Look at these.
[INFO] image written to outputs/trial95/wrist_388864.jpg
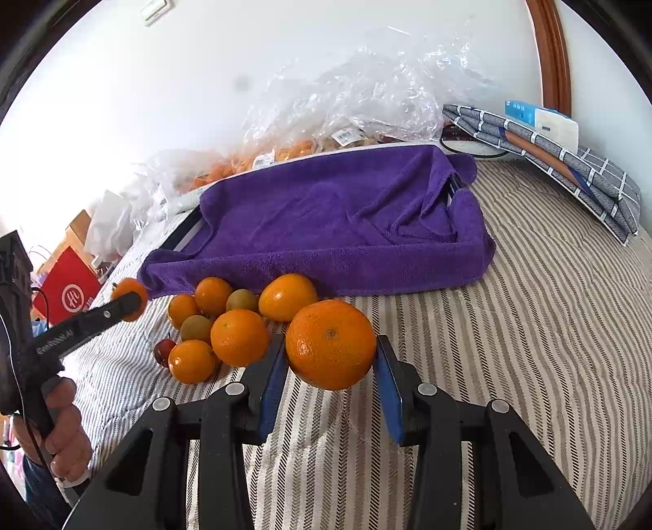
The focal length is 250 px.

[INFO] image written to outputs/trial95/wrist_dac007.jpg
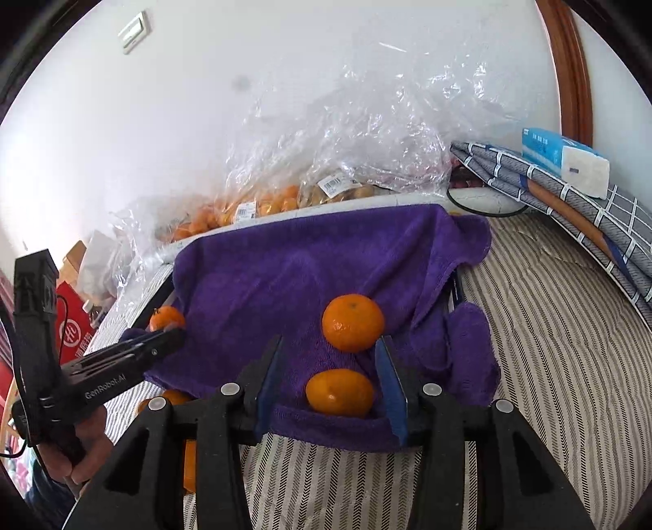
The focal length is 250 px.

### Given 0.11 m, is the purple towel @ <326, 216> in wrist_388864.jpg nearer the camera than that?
no

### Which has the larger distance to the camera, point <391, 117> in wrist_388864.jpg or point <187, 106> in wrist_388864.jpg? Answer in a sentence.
Out of point <391, 117> in wrist_388864.jpg and point <187, 106> in wrist_388864.jpg, the one further from the camera is point <187, 106> in wrist_388864.jpg.

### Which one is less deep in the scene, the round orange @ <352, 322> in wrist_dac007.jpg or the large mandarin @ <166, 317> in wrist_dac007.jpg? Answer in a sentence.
The nearer to the camera, of the round orange @ <352, 322> in wrist_dac007.jpg and the large mandarin @ <166, 317> in wrist_dac007.jpg, is the round orange.

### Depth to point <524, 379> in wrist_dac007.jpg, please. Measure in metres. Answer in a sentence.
Point <524, 379> in wrist_dac007.jpg appears at a camera distance of 0.116 m.

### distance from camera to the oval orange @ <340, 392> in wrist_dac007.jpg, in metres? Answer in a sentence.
The camera sees the oval orange @ <340, 392> in wrist_dac007.jpg at a depth of 0.123 m.

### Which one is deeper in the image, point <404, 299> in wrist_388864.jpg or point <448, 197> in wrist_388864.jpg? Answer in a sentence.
When point <448, 197> in wrist_388864.jpg and point <404, 299> in wrist_388864.jpg are compared by camera distance, the farther is point <448, 197> in wrist_388864.jpg.

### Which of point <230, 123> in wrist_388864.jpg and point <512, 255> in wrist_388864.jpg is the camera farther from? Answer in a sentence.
Of point <230, 123> in wrist_388864.jpg and point <512, 255> in wrist_388864.jpg, the one with the larger depth is point <230, 123> in wrist_388864.jpg.

